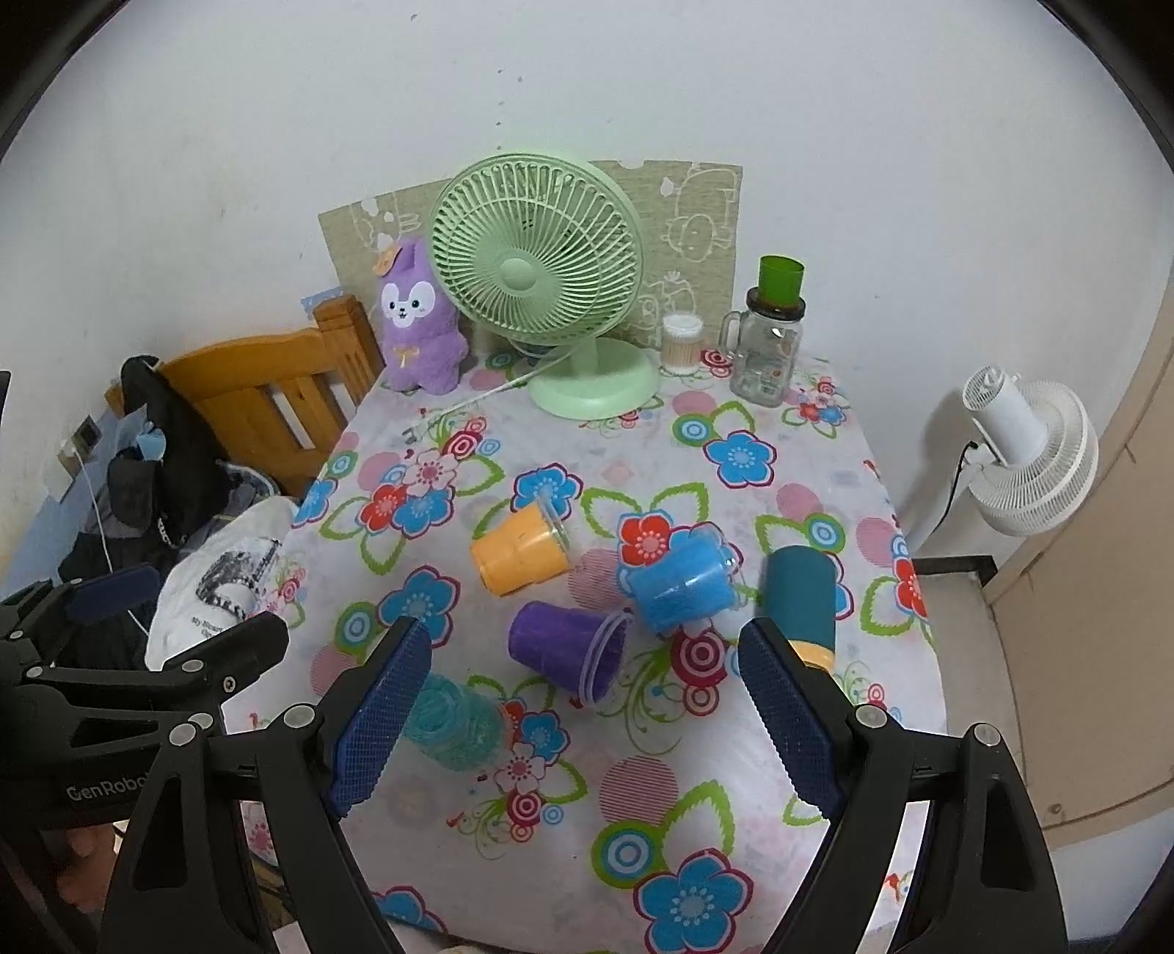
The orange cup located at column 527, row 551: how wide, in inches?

roughly 3.2 inches

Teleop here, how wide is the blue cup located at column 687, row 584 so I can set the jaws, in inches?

Something like 3.1 inches.

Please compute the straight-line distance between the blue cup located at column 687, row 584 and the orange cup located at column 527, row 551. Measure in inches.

Estimated: 5.2 inches.

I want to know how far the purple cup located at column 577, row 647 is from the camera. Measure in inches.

Approximately 11.9 inches.

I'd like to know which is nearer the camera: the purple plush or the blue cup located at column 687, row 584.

The blue cup is nearer the lens.

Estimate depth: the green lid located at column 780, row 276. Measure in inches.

16.7 inches from the camera.

